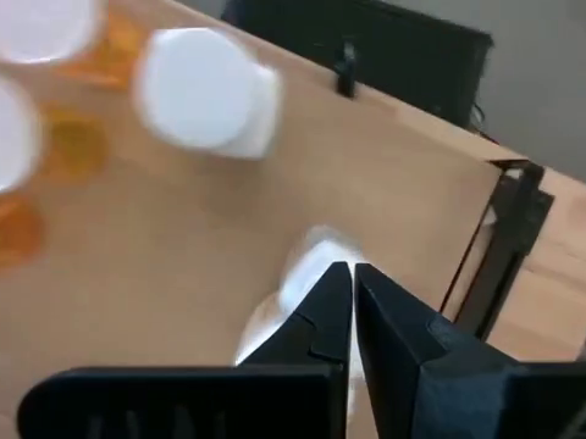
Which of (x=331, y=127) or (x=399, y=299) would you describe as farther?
(x=331, y=127)

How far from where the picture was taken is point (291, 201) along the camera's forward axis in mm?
225

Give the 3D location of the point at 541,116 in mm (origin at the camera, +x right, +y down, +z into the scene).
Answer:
(755, -314, 1152)

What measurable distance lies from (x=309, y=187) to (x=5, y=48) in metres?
0.14

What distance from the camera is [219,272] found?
0.751 ft

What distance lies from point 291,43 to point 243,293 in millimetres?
561

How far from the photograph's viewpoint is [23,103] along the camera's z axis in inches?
6.14

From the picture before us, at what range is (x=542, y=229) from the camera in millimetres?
367

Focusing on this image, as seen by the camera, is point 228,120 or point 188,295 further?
point 188,295

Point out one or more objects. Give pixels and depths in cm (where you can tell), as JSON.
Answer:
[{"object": "white bottle", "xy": [304, 274]}, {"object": "white-capped bottle", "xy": [204, 89], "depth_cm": 15.3}]

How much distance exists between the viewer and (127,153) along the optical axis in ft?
0.73

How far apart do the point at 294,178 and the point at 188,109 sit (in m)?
0.08

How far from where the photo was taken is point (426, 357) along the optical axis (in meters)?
0.06

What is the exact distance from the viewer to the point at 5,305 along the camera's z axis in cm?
23.0

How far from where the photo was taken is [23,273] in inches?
8.96

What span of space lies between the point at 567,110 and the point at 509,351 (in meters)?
1.10

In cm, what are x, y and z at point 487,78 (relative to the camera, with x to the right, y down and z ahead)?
(58.1, -42.1, 114.4)

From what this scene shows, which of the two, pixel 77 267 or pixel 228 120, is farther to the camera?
pixel 77 267
